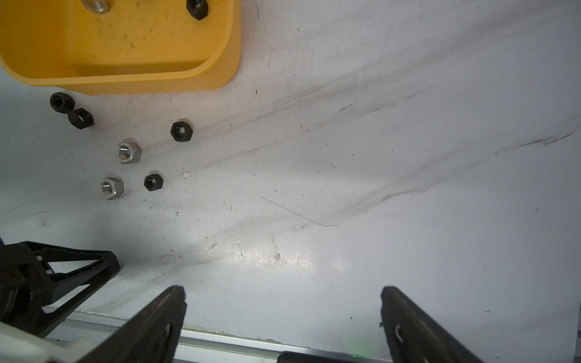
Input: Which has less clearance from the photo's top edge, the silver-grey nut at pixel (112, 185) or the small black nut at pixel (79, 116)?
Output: The small black nut
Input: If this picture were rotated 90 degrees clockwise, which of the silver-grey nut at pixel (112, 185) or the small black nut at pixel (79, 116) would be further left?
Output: The silver-grey nut
